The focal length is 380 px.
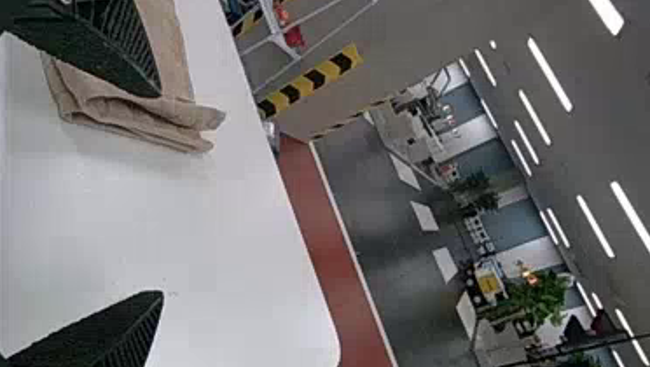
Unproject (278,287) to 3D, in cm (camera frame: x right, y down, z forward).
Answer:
(-5.7, 12.7, 45.9)

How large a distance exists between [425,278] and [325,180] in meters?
2.654

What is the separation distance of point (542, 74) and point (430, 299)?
4077 mm

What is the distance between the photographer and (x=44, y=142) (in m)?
0.280

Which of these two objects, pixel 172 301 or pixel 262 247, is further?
pixel 262 247

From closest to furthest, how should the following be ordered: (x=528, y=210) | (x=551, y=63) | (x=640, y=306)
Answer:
1. (x=551, y=63)
2. (x=640, y=306)
3. (x=528, y=210)

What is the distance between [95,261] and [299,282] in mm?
278

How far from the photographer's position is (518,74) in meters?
7.569

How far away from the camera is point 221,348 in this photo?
13.35 inches

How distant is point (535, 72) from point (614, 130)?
2261 millimetres

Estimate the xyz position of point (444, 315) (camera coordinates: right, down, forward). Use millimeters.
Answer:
(1639, 1817, 5210)

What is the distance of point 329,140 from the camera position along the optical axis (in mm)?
3912

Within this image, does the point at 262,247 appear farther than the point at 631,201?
No

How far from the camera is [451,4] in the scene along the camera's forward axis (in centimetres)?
212.8

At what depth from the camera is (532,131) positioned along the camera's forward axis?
344.63 inches

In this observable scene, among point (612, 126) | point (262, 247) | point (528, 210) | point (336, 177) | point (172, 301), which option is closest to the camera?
point (172, 301)

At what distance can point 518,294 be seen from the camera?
8.201m

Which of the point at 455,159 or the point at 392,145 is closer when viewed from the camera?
the point at 392,145

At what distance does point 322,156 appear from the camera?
11.437 ft

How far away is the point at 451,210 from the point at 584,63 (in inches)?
323.82

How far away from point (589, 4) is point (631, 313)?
6881 millimetres

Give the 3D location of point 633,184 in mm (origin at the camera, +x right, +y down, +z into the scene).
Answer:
(3811, 14, 4779)

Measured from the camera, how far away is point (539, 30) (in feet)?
17.616
